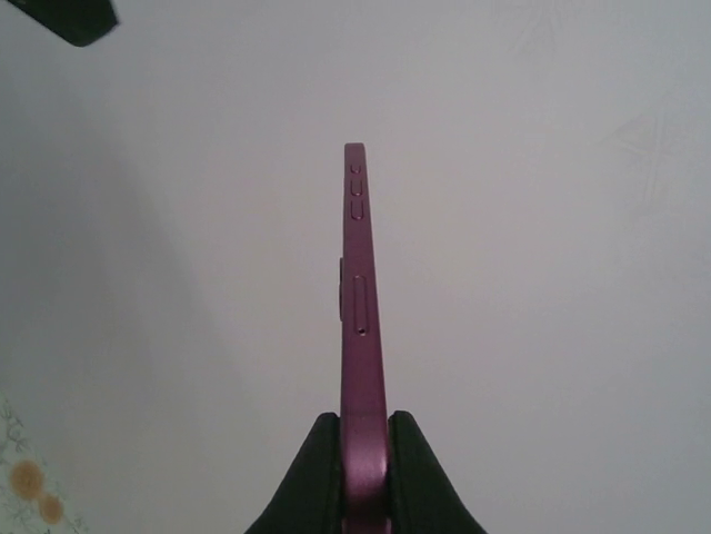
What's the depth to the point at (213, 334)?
Estimated at 50.2 centimeters.
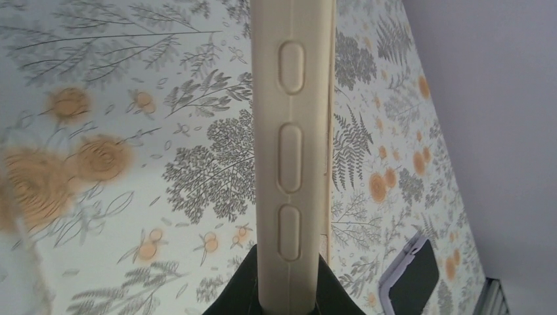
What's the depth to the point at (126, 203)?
Estimated at 18.9 centimeters.
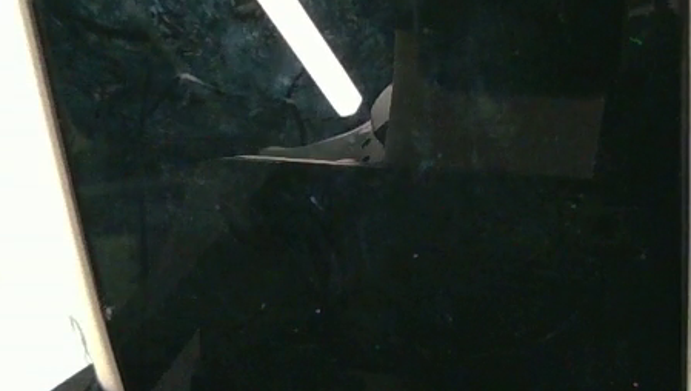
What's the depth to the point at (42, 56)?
Estimated at 7.3 centimeters.
